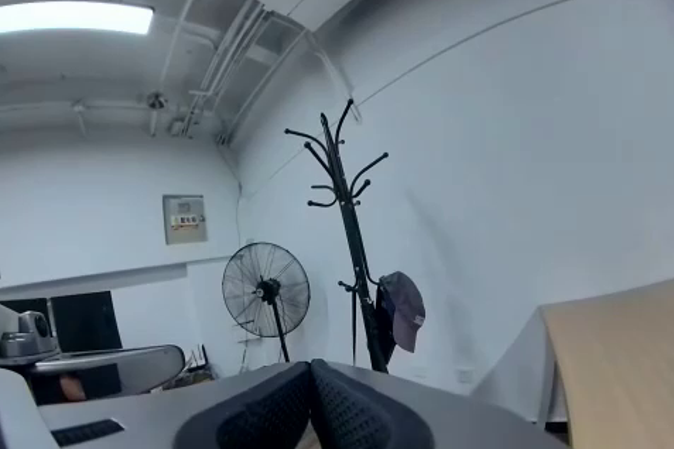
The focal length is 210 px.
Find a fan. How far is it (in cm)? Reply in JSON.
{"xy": [266, 284], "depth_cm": 187.0}
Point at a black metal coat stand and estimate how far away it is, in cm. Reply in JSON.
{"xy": [344, 194], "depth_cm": 84.6}
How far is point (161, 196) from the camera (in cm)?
227.5
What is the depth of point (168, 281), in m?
2.243
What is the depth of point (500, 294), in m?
0.918
